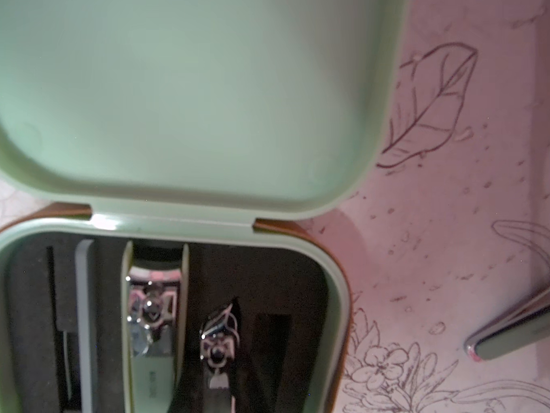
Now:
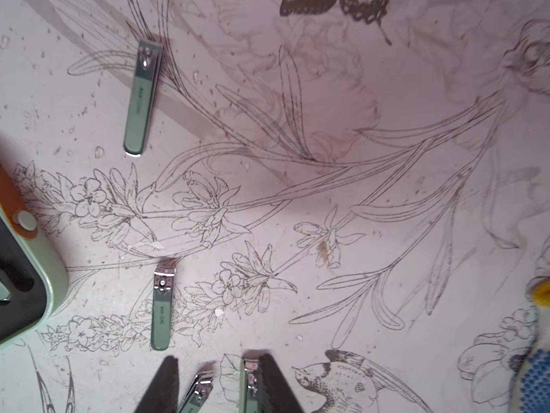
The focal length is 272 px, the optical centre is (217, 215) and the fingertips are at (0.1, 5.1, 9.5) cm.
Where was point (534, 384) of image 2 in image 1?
out of view
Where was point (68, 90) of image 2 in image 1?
[473, 244]
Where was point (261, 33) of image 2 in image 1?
out of view
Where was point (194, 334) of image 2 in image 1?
out of view
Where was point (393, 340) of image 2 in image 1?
out of view
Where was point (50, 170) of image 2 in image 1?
[370, 314]
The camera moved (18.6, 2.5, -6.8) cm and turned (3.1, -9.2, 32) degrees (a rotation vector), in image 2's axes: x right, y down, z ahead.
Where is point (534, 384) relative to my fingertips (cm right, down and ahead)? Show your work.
Same point in image 1: out of view, so can't triangulate
Depth ≈ 19.9 cm
Right of the camera ≈ 23.2 cm
Down from the camera ≈ 11.5 cm
From the fingertips = (right, down, depth) - fingertips = (23.2, 11.5, 19.9) - (0.1, 5.1, 9.5) = (23.1, 6.4, 10.4) cm
Between the fingers? no
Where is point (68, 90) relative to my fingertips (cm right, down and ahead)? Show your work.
Same point in image 1: (473, 244)
Lens distortion: small
Corrected for the turn = (473, 244) rotated by (-3.1, 9.2, -32) degrees = (541, 86)
Disparity in x = 541 - 68 = 473 px
Pixels from centre = 541 - 217 = 324 px
Depth = (focal length * move right - pixels from centre * move ahead) / disparity = (272 * 18.6 - 324 * (-6.8)) / 473 = (5059.2 - (-2203.2)) / 473 = 7262.4 / 473 = 15.4 cm
Right of the camera ≈ -8.5 cm
Down from the camera ≈ -6.5 cm
From the fingertips = (right, down, depth) - fingertips = (-8.5, -6.5, 15.4) - (0.1, 5.1, 9.5) = (-8.6, -11.6, 5.9) cm
Between the fingers? no
